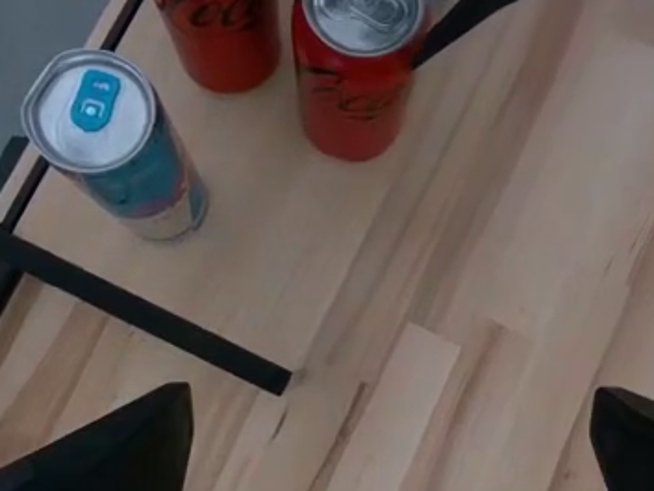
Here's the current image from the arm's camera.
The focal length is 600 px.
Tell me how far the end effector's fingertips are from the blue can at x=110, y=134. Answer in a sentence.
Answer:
The distance from the fingertips to the blue can at x=110, y=134 is 0.192 m.
